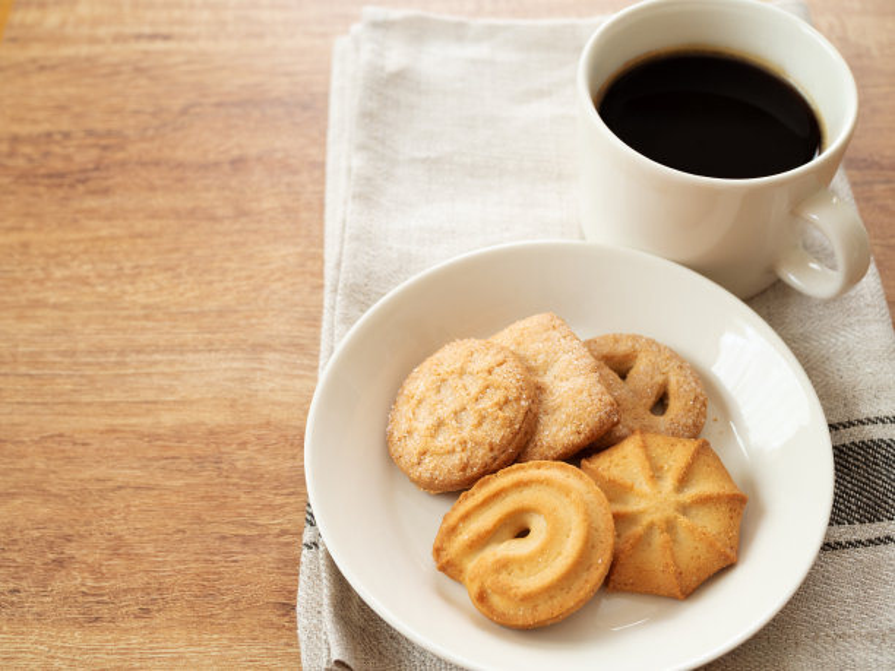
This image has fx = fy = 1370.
How far is the spot at pixel (154, 342) from where the picture was taken? In centimeters, please. Round it.
47
how far away is the golden brown cookie at (528, 543) from the mug handle at (838, 240)
In centimeters, please. Round it.
13
How far from the camera would you say the mug handle at (838, 240) is? In centimeters, please. Round it.
42
camera to the black coffee at (711, 116) longer than camera to the golden brown cookie at (528, 543)? Reply YES or NO.
YES.
how far away is the spot at pixel (850, 443) from the black coffee at (711, 116)
In centimeters, please. Round it.
11
I want to know how far the spot at pixel (82, 401) is from the camera. In centimeters, please. Round it.
45
What's the range from the camera to the spot at pixel (850, 443)? In centimeters, please. Round it.
43
